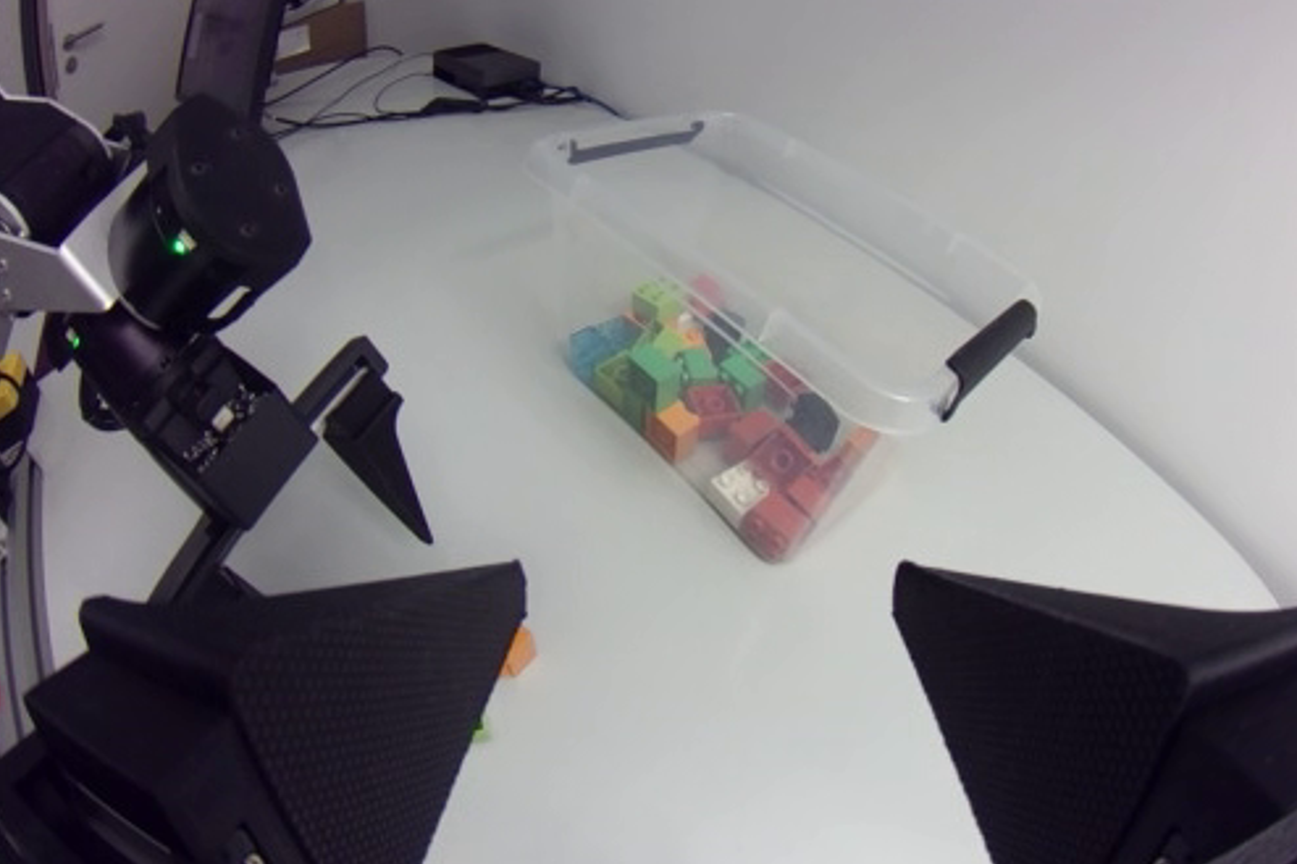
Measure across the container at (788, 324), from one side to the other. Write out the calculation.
Real size ≈ 23.5 cm
Edges: (614, 411), (850, 171)
Size in pixels = sqrt((850 - 614)^2 + (411 - 171)^2) = 337 px
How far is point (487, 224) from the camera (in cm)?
57.9
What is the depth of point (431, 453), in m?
0.37
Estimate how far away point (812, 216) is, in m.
0.41
